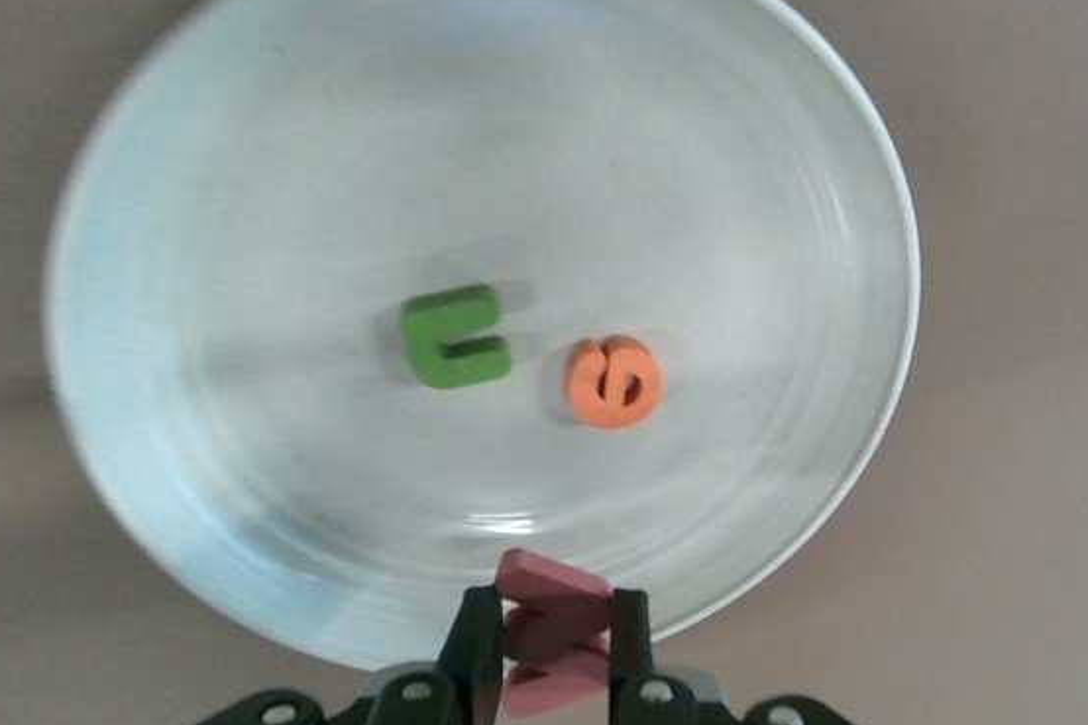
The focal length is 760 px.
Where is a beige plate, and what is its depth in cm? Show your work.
Position in the image: (230, 118)
Opposite edges: (45, 329), (916, 235)
Apparent size = √((916 - 45)² + (329 - 235)²) = 876 px
True size ≈ 18.9 cm
Distance from the camera = focal length × true size / apparent size = 760 × 18.9 / 876 = 16.4 cm
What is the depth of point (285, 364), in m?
0.183
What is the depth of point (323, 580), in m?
0.208
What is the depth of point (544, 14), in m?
0.156
